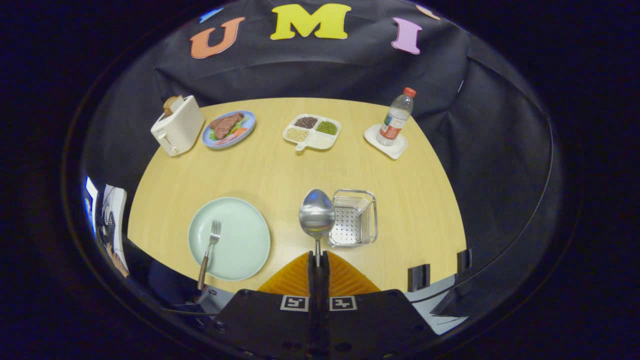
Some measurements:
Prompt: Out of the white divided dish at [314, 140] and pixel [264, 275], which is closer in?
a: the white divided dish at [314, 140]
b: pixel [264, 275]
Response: b

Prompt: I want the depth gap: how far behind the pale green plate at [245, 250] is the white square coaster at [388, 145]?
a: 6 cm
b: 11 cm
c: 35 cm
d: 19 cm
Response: d

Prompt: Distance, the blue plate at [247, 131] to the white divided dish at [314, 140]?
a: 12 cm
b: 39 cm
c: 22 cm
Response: c

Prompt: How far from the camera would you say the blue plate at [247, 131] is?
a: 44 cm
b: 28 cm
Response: a

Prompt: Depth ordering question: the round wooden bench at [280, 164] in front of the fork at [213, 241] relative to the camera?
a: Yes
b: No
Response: b

